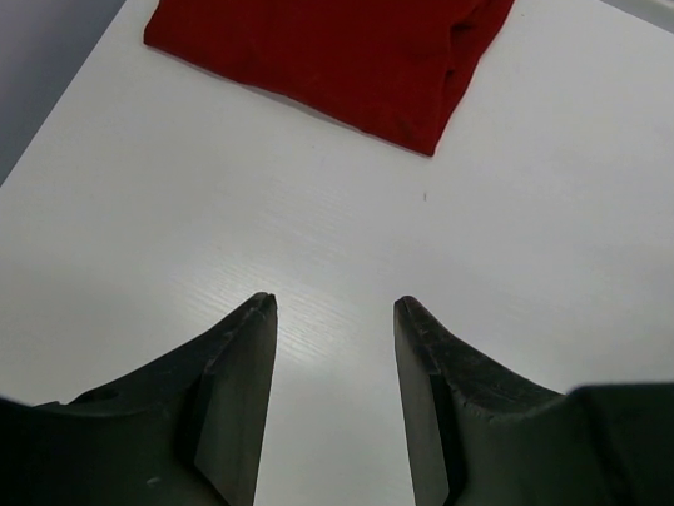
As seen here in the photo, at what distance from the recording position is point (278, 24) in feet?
1.224

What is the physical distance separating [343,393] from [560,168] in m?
0.242

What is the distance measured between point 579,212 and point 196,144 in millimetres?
297

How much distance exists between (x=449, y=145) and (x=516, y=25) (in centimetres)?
13.1

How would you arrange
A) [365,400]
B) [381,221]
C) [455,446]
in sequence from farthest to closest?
[381,221], [365,400], [455,446]

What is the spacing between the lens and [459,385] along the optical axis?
79 mm

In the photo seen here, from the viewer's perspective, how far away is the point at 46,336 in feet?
1.087

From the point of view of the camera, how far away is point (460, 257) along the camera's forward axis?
1.176 feet

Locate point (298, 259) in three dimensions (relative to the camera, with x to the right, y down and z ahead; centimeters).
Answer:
(-2.7, 0.5, 35.2)

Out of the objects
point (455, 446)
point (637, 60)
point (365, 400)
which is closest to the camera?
point (455, 446)

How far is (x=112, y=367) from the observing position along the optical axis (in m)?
0.328

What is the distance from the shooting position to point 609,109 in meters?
0.395

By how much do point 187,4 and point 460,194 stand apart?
0.259 m

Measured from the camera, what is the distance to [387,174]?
370 mm

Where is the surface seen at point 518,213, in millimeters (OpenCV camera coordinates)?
(139, -30, 369)

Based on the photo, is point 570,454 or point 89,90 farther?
point 89,90

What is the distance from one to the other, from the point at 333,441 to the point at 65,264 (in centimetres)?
22.0

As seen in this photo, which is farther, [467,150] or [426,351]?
[467,150]

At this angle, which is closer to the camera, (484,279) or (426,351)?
(426,351)

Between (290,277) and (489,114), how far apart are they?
0.205 m

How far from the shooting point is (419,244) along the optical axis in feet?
1.178

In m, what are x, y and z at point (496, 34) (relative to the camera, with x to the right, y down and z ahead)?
(0.133, -0.182, 0.400)

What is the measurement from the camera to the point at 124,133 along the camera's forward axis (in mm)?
369
